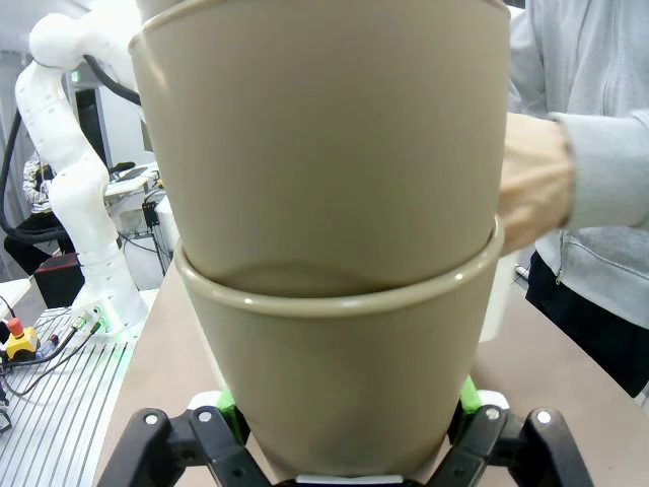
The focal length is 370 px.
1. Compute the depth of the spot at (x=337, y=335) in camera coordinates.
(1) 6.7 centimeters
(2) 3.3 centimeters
1
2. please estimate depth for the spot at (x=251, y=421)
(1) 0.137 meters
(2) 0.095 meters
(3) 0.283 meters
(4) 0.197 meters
2
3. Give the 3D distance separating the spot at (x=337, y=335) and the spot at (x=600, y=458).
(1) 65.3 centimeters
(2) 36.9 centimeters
2
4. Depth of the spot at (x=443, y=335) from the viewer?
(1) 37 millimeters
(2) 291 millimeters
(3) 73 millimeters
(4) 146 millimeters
3
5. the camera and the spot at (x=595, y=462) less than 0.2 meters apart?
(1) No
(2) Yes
1
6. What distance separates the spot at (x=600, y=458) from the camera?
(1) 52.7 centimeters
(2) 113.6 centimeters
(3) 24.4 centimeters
3
